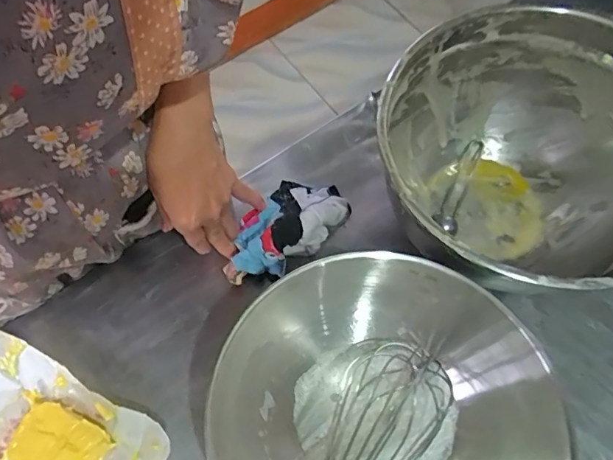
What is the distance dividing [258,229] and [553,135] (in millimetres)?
310

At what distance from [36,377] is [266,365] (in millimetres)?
214

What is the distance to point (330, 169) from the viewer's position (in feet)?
1.747

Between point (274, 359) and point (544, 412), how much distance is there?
0.662 ft

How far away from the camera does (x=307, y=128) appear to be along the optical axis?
54.92 inches

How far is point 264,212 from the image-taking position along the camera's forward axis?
47.2 cm

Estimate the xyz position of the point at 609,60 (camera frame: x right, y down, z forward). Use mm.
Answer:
(258, -144, 448)

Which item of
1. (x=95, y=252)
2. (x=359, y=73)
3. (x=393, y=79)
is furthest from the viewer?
(x=359, y=73)

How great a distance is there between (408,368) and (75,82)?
0.332 meters

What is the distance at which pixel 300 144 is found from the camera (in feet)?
1.760

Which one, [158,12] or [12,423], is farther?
[12,423]

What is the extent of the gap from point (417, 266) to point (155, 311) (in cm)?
24.9

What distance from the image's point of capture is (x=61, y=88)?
196 millimetres

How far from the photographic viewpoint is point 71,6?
17.6 centimetres

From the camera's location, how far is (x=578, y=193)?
0.498 metres

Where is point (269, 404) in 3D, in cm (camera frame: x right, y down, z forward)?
(-3.4, 14.9, 38.4)

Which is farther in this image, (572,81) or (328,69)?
(328,69)

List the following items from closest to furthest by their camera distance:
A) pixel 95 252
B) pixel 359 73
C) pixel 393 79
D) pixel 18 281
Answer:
pixel 18 281 → pixel 95 252 → pixel 393 79 → pixel 359 73

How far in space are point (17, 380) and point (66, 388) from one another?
2.10 inches

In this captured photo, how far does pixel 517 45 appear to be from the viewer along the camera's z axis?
462mm

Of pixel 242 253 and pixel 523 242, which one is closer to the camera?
pixel 242 253

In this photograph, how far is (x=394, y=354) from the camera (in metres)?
0.408

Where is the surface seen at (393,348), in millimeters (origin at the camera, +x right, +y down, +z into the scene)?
(73, 105, 413)
